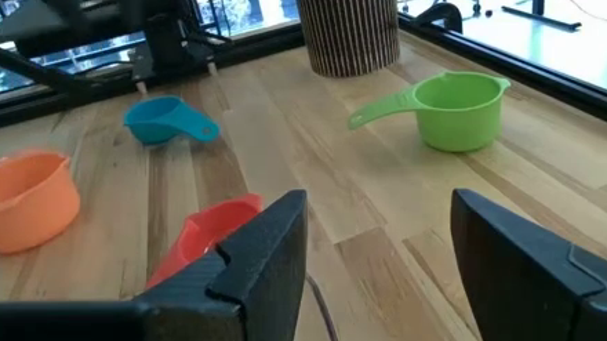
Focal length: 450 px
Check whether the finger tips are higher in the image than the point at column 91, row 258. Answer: Yes.
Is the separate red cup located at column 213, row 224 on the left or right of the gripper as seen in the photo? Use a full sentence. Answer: To reach the separate red cup located at column 213, row 224, the hand has to go left.
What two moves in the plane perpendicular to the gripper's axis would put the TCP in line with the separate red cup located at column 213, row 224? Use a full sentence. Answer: The alignment correction needed for the separate red cup located at column 213, row 224 in the end effector's frame is 105 mm to the left and 122 mm down.
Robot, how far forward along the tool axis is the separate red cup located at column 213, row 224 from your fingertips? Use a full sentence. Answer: The approach depth from the fingertips to the separate red cup located at column 213, row 224 is about 185 mm.
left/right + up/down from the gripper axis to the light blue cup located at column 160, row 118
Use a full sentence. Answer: In gripper coordinates, pointing the fingers straight at the light blue cup located at column 160, row 118 calls for a shift of 212 mm to the left and 103 mm down.
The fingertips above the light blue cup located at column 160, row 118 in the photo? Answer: No.
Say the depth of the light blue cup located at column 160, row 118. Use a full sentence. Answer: Relative to the camera, the light blue cup located at column 160, row 118 sits at a depth of 491 mm.
